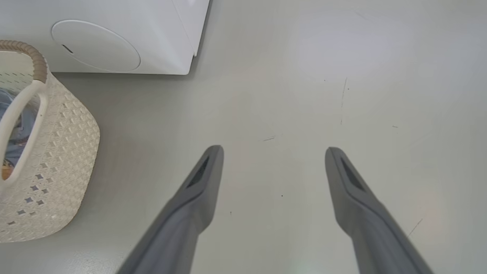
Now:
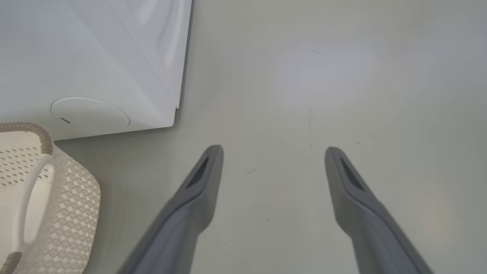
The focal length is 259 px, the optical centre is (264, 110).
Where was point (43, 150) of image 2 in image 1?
[35, 76]
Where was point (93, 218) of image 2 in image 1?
[88, 163]
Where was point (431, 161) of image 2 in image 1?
[479, 160]
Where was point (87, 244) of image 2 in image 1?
[79, 190]
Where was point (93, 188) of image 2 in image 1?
[91, 130]
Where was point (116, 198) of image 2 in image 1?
[116, 145]
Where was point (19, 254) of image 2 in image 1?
out of view
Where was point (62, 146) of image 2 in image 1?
[60, 77]
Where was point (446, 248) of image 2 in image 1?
[482, 259]
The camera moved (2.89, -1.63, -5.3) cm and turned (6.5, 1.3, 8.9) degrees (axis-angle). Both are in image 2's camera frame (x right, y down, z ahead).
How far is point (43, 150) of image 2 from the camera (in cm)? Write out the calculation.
Same point in image 1: (35, 76)
Lens distortion: too large to triangulate
Depth by eye ≈ 28.9 cm
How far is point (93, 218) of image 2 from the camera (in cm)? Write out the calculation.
Same point in image 1: (88, 163)
Lens distortion: small
With the camera's turn undone = (88, 163) rotated by (-6.5, -1.3, -8.9) degrees = (86, 224)
Parallax in x = 86 - 93 = -7 px, too small to triangulate
Depth by eye ≈ 36.1 cm
